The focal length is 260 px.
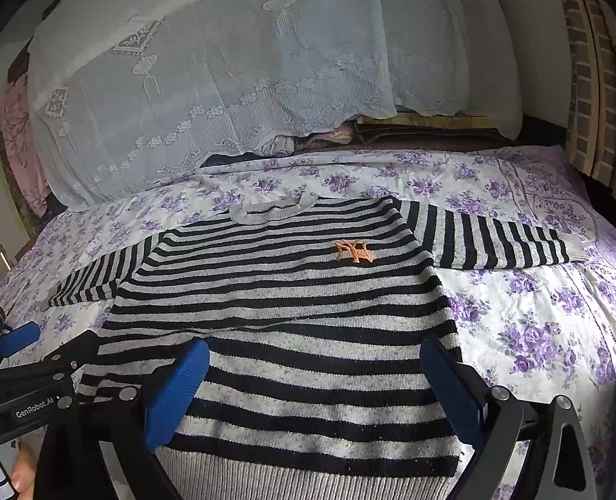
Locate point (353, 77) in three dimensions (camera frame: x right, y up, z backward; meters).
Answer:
(0.112, 0.444, -0.558)

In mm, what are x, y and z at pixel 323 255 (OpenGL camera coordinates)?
(18, -6, -322)

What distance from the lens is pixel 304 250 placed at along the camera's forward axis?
338 millimetres

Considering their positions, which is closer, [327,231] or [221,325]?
[221,325]

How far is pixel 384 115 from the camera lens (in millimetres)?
589

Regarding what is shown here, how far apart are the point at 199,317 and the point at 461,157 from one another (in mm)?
536

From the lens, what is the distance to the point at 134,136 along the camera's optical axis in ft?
2.232

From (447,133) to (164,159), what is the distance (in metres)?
0.875

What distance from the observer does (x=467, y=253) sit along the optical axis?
0.269 metres

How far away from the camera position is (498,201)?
385mm

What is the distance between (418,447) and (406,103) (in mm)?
706

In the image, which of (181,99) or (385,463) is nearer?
(385,463)

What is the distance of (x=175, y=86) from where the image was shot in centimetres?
61.0

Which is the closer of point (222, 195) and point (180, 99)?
point (222, 195)

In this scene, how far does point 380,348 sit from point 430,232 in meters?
0.190

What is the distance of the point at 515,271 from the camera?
9.84 inches

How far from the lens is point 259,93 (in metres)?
0.627
